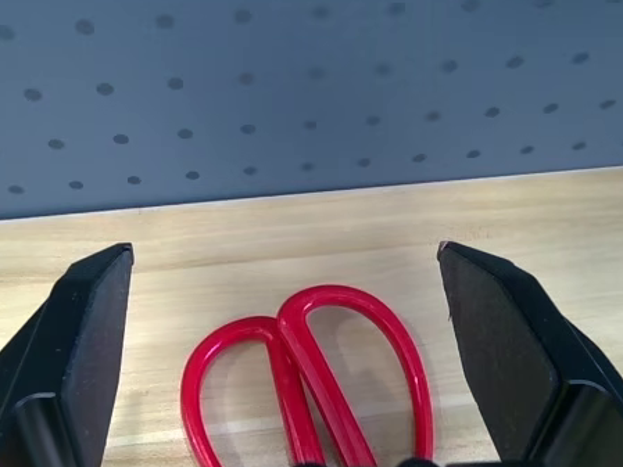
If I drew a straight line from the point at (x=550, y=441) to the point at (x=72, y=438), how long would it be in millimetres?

77 millimetres.

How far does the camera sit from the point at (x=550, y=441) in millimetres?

90 millimetres.

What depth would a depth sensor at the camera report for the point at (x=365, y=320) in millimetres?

240 millimetres.

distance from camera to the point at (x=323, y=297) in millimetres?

227 millimetres.

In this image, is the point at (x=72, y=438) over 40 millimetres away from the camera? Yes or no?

Yes.

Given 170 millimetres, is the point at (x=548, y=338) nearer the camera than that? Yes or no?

Yes.

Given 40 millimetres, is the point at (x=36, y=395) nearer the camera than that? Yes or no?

No.

